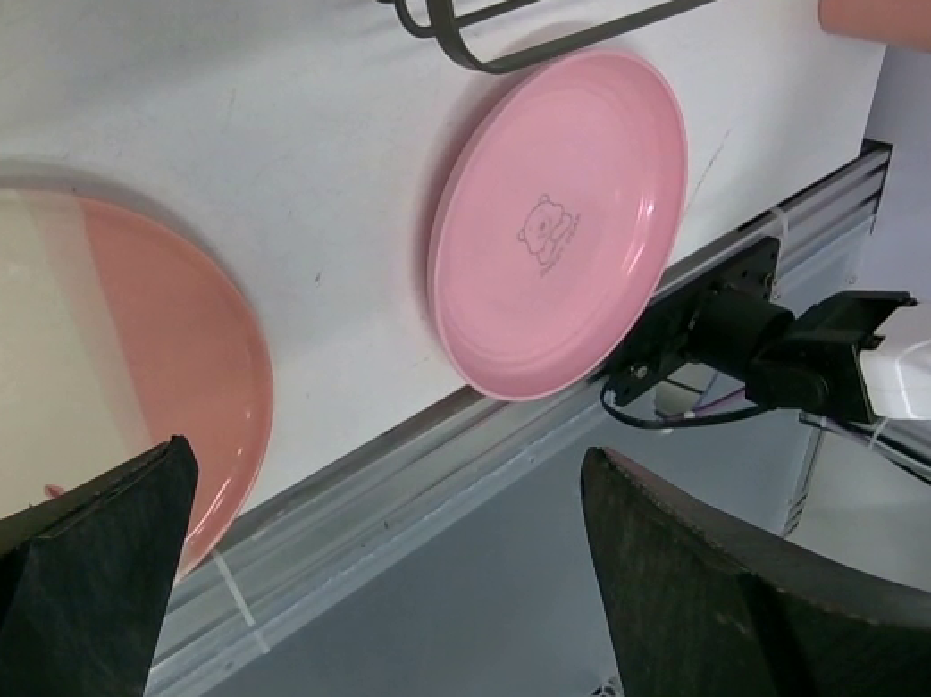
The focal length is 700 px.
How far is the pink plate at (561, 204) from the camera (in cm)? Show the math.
Physical size ≈ 19.6 cm
Edges: (481, 389), (632, 58)
Size in pixels = sqrt((632 - 481)^2 + (389 - 58)^2) = 364 px
Distance = focal length * physical size / size in pixels = 700 * 19.6 / 364 = 37.7 cm
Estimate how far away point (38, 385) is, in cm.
27.1
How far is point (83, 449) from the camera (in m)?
0.292
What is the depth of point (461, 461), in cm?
46.0
